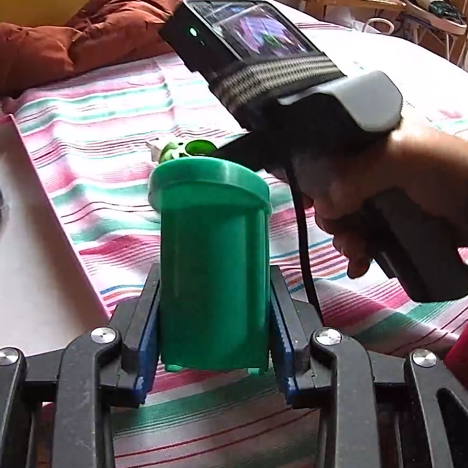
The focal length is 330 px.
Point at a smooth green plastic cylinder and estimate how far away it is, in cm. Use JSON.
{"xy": [211, 205], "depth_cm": 9.6}
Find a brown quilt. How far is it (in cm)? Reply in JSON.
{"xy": [116, 27], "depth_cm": 43.2}
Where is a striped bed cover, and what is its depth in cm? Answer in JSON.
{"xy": [208, 438], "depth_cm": 13.2}
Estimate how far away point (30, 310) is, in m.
0.180
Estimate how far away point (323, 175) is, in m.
0.135
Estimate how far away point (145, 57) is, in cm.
47.5
